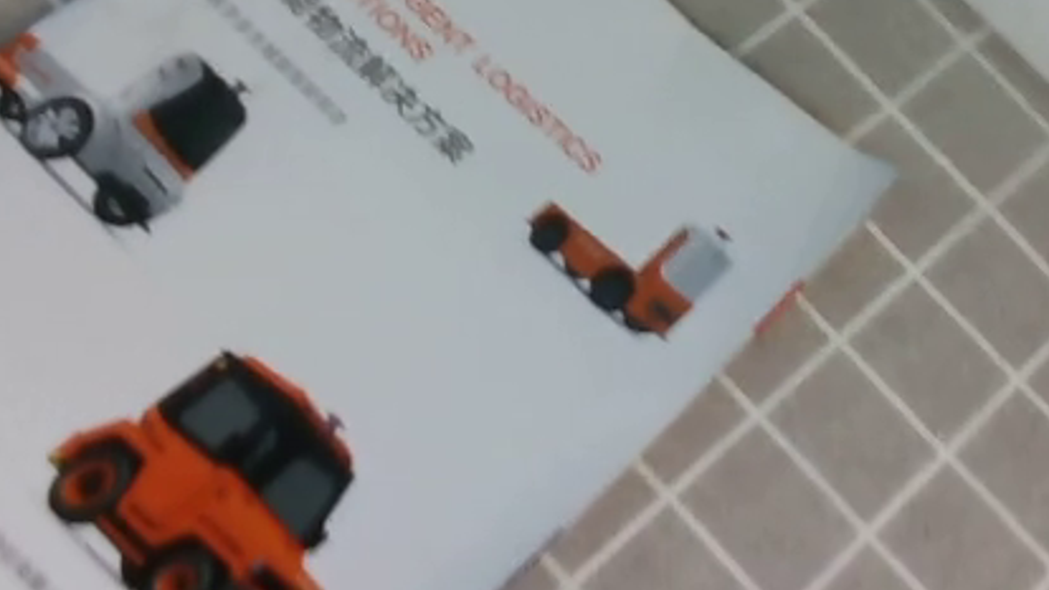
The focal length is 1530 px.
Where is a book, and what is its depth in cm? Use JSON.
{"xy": [320, 254], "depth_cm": 43.2}
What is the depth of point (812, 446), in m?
0.46
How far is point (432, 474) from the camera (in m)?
0.41
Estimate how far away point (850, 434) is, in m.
0.46
